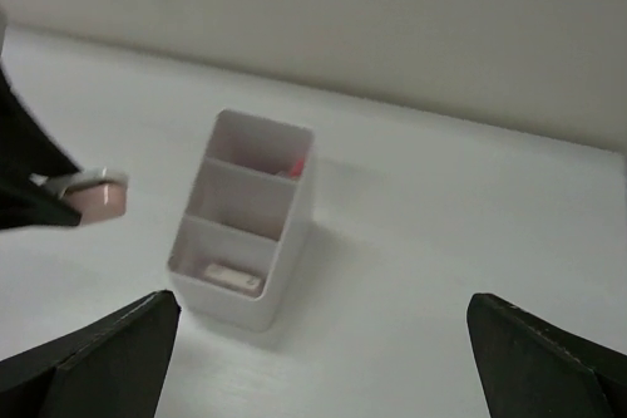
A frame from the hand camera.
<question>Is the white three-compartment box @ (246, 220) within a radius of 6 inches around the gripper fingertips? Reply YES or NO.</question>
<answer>NO.</answer>
